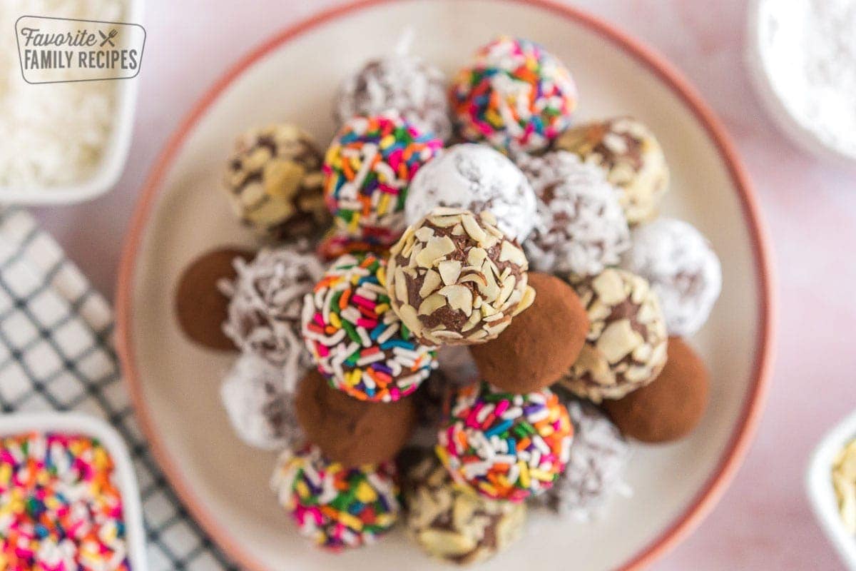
Question: Checking: how far is the chocolate truffle seen at x=362, y=334 from my camera right now in centimeters? Number only.
Answer: 25.5

Question: Between the point at x=644, y=73 and the truffle rolled in cocoa powder seen at x=352, y=423, which is nearer the lens?
Answer: truffle rolled in cocoa powder seen at x=352, y=423

Question: What's the distance to the point at x=264, y=67 from the camera position in centimeters? Number only.
Answer: 32.8

Question: Report the depth value at the point at x=314, y=477. Answer in centimeters. Number only.
Answer: 29.2

Question: The point at x=344, y=189 is how far from the camera in centimeters? Number only.
Answer: 27.1

